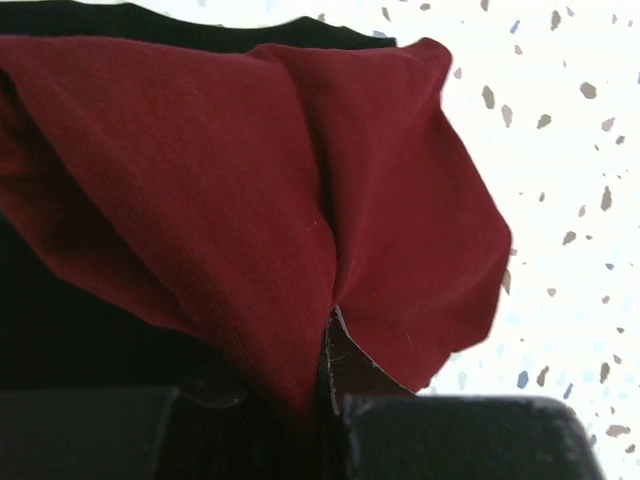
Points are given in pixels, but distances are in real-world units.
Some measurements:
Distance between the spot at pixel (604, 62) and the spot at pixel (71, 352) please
~19.2 in
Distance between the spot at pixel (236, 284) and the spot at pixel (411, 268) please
~4.8 in
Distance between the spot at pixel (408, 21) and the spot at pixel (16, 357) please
~13.5 in
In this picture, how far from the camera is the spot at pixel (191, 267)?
~3.4 in
